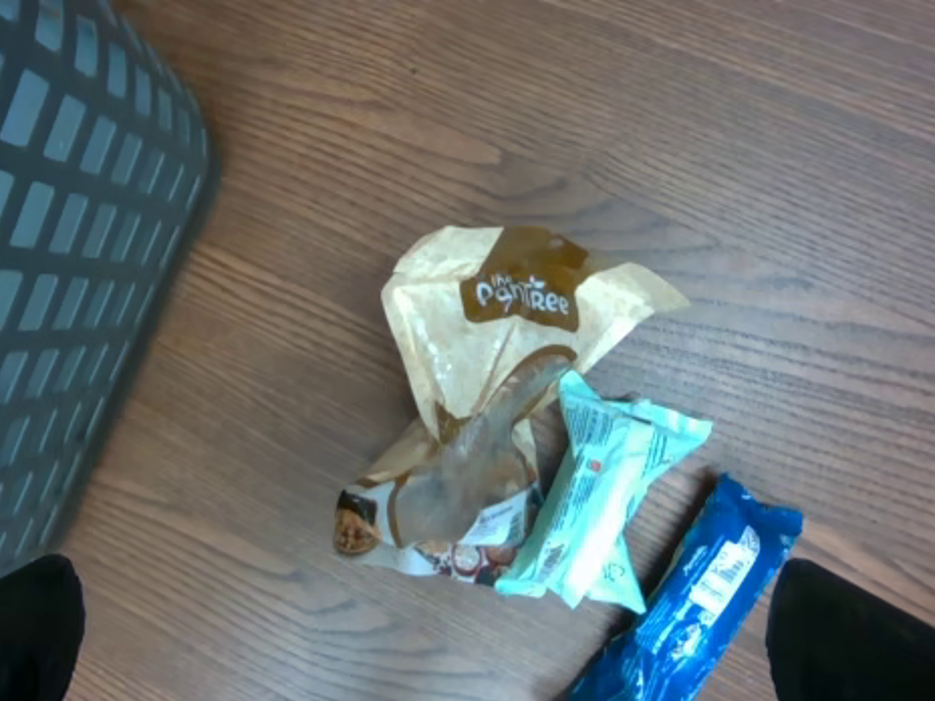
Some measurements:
1. Please say if the blue bar wrapper near (645,677) is on the left or right of the tool.
right
2. Is the tan packet near (510,309) within a radius of 0.1 m around the gripper fingertips?
no
3. Relative to the hand, does the teal packet near (631,436) fall on the left or right?
right
4. up/down in my cam frame to face the blue bar wrapper near (645,677)
down
